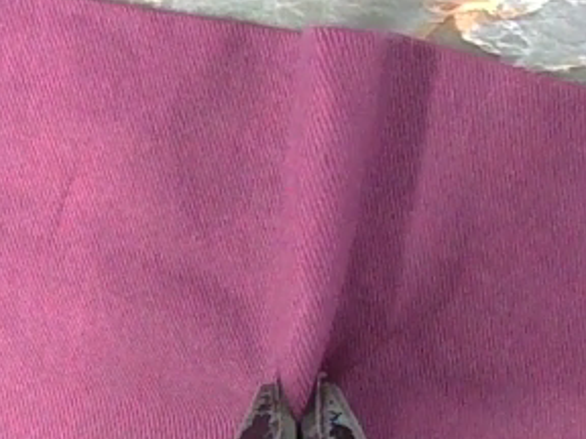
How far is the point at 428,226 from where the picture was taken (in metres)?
0.144

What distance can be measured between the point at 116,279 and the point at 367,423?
0.163ft

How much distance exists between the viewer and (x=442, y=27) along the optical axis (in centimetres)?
14.1

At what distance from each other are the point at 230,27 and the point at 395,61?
0.027 meters

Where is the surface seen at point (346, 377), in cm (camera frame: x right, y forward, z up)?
(0.9, 14.8, -2.7)

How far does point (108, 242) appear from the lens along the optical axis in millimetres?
150

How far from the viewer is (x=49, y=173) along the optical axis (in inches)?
5.87

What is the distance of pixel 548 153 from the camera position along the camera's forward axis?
5.55 inches

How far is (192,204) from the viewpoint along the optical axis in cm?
14.8

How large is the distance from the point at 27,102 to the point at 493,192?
3.05 inches

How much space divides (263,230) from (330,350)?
0.90 inches

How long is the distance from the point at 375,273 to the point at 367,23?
0.040 m

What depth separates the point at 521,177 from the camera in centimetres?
14.1

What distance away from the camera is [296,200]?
0.472 feet

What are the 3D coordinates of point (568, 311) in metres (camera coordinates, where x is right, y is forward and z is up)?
(0.046, 0.143, -0.015)

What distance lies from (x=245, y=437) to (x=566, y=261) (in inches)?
2.44

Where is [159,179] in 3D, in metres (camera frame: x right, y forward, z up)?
(-0.022, 0.147, 0.006)

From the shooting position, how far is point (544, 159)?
0.463ft
